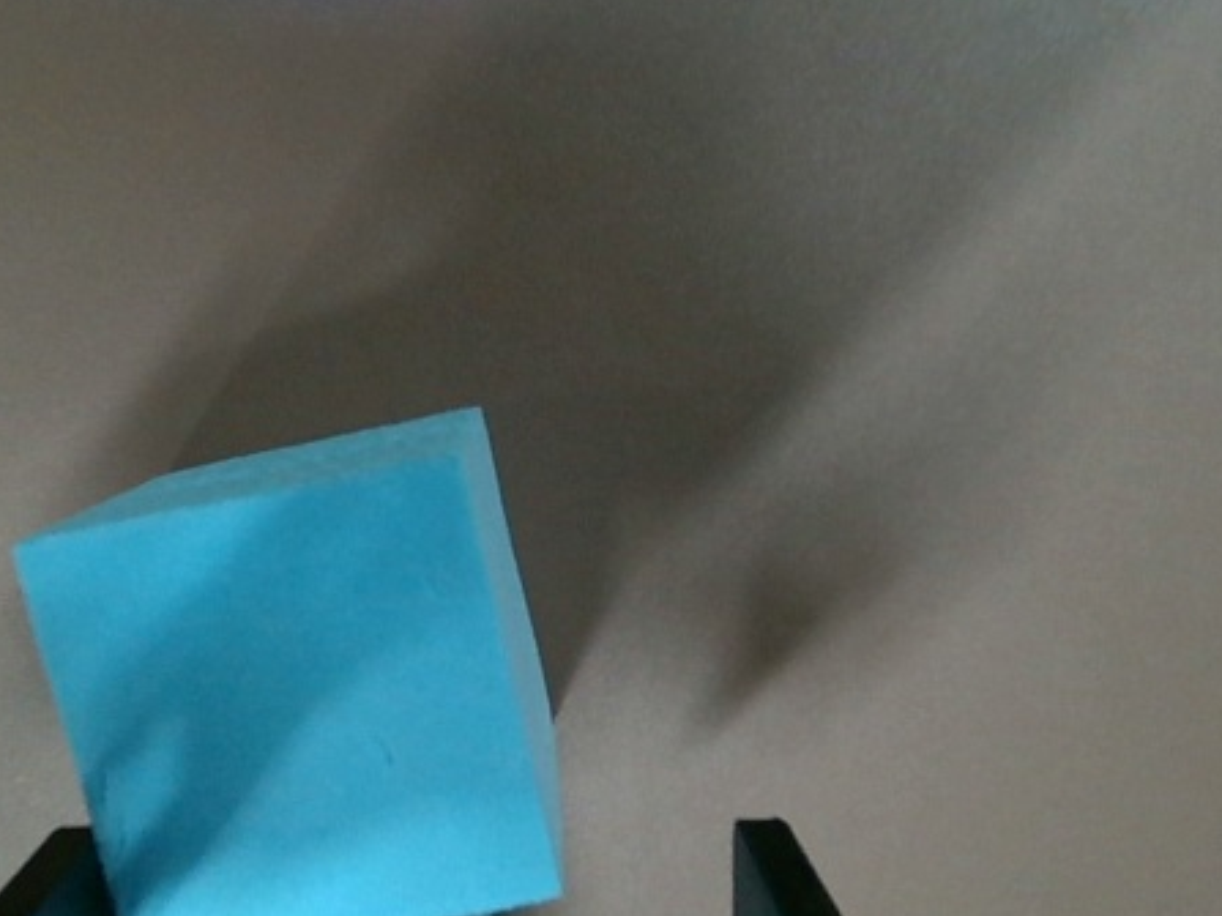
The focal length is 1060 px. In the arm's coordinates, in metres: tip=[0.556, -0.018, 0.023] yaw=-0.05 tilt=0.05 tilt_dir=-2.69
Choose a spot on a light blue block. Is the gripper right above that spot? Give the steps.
Light blue block: at (285, 638)
Going straight down, the gripper lands at: (426, 851)
Error right in the image ≈ -0.014 m
Error up in the image ≈ 0.043 m
Image right, in the arm's axes = (cos(yaw), sin(yaw)) = (cos(-0.05), sin(-0.05)) = (0.999, -0.050)
Image up, in the arm's axes = (-sin(yaw), cos(yaw)) = (0.050, 0.999)
Move = error right × image right + error up × image up = -0.014 × (0.999, -0.050) + 0.043 × (0.050, 0.999) = (-0.012, 0.044) m
Target = tip + move = (0.556, -0.018) + (-0.012, 0.044) = (0.544, 0.026) m
Distance to move = √((-0.012)² + 0.044²) = 0.046 m
Lined up (within 0.02 m)? 0.046 ≥ 0.02, so no
